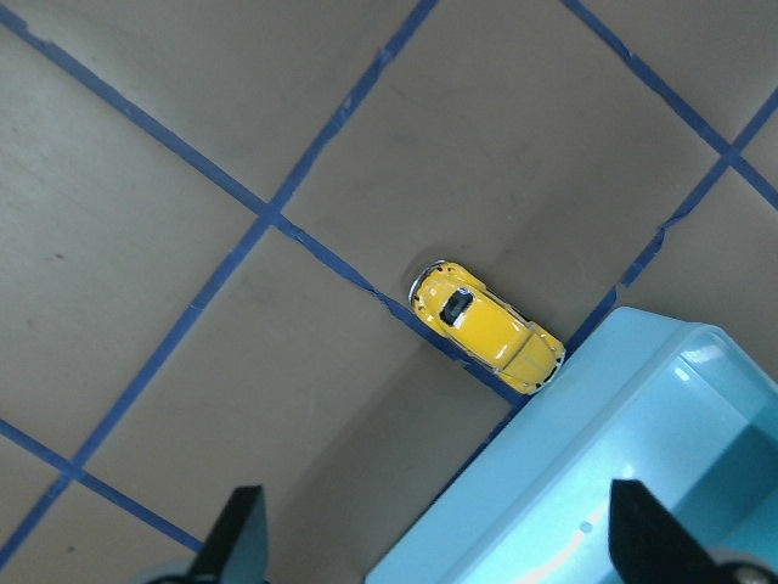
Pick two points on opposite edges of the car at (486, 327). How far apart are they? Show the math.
Physical span: about 12.2 cm
Opposite edges: (418, 276), (552, 377)
Span in pixels = sqrt((552 - 418)^2 + (377 - 276)^2) = 168 px
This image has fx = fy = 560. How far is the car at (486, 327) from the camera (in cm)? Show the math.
Depth = focal length * physical span / span in pixels = 560 * 12.2 / 168 = 40.7 cm
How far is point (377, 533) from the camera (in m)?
0.447
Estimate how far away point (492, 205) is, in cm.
40.4
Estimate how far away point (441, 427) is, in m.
0.435
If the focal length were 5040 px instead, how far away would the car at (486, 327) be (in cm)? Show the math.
Depth = focal length * physical span / span in pixels = 5040 * 12.2 / 168 = 366.0 cm
